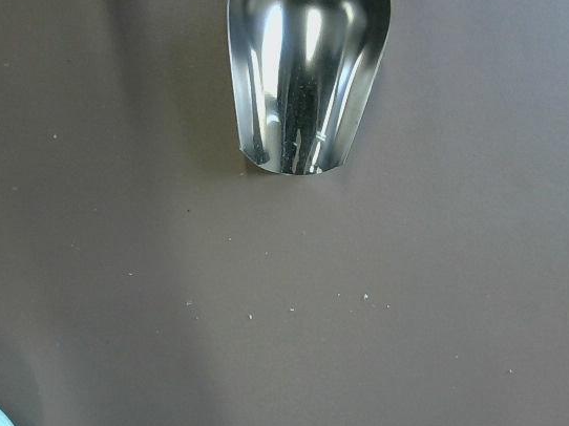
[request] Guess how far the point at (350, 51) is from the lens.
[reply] 30.5 centimeters
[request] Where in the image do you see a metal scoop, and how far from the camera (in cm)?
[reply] (309, 60), 30.4 centimeters
